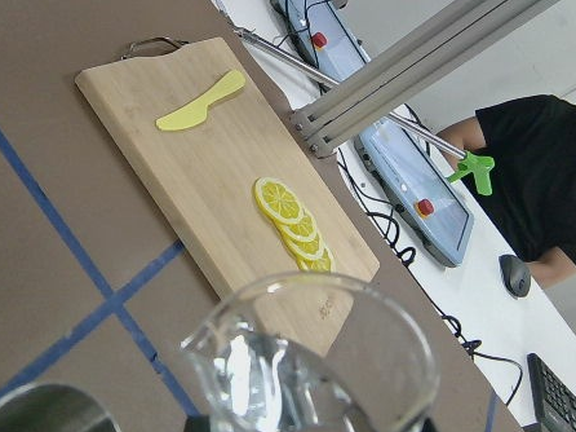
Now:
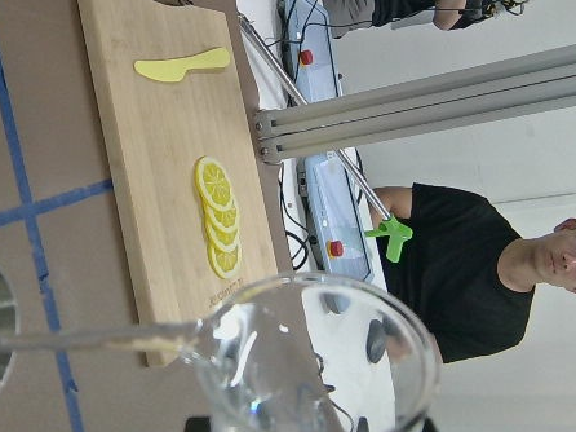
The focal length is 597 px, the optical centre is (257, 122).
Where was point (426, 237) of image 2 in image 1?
[510, 156]
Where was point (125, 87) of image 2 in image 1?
[156, 148]
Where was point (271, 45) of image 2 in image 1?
[281, 43]
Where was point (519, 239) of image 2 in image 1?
out of view
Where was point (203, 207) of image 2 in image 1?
[277, 227]
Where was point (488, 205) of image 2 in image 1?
[558, 100]
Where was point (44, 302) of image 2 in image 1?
[164, 380]
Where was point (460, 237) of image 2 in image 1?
[543, 143]
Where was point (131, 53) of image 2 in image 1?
[148, 115]
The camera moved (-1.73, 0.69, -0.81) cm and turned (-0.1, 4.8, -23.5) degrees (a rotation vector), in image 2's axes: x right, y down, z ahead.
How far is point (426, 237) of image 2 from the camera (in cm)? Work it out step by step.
In image 1: (510, 156)
Lens distortion: small
With the camera's turn undone = (510, 156) rotated by (0.1, -4.8, 23.5) degrees = (421, 239)
Disparity in x = 421 - 426 = -5 px, too small to triangulate
Depth by eye ≈ 171.6 cm
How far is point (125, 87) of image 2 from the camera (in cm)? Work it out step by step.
In image 1: (156, 148)
Lens distortion: small
With the camera's turn undone = (156, 148) rotated by (0.1, -4.8, 23.5) degrees = (103, 94)
Disparity in x = 103 - 125 = -22 px
Pixels from centre = 103 - 257 = -154 px
Depth = (focal length · move right - pixels from centre · move ahead) / disparity = (597 · (-1.73) - (-154) · (-0.81)) / (-22) = (-1032.81 - 124.74) / (-22) = -1157.55 / (-22) = 52.6 cm
